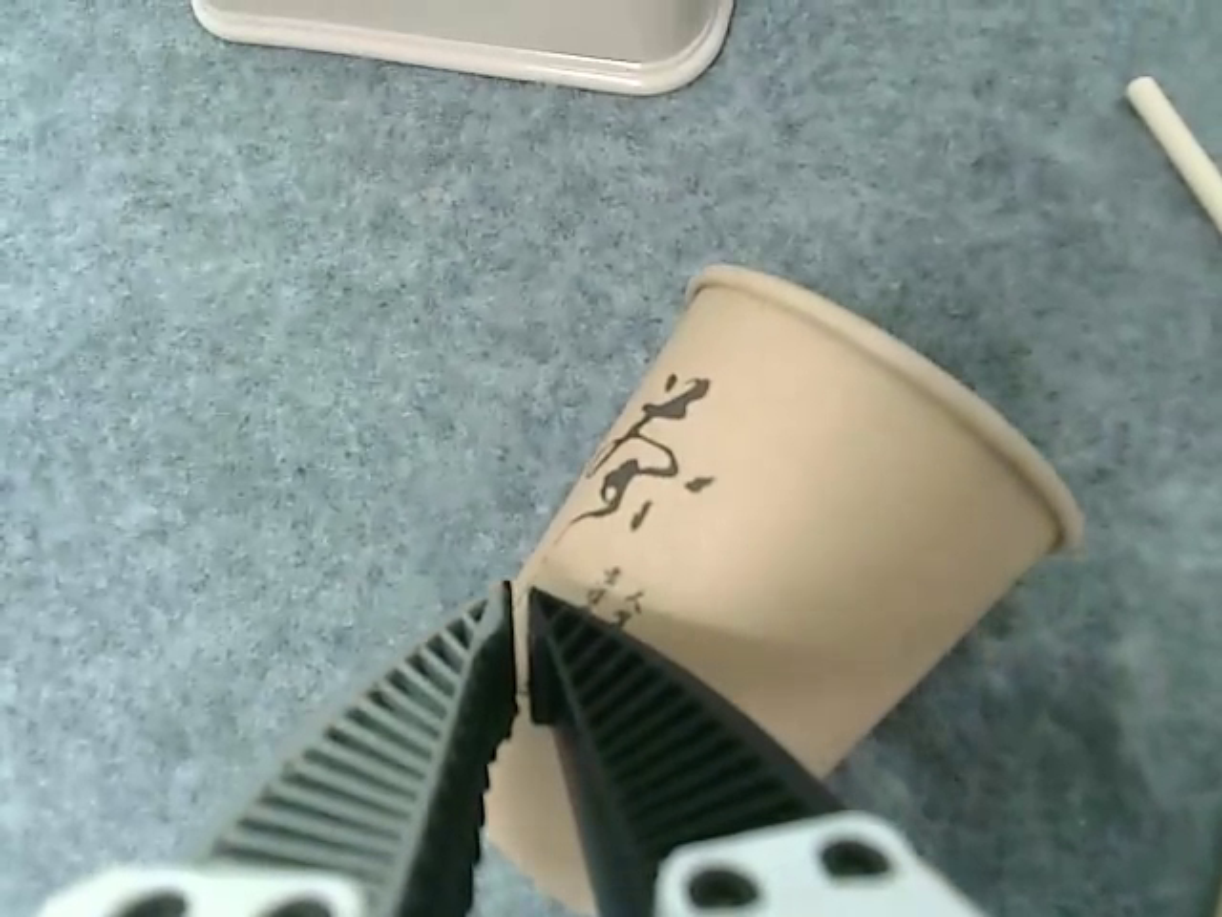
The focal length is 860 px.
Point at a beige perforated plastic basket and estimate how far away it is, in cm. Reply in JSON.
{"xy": [480, 29], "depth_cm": 21.4}
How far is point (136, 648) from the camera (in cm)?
19.5
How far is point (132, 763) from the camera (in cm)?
18.8
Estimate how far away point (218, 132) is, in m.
0.227
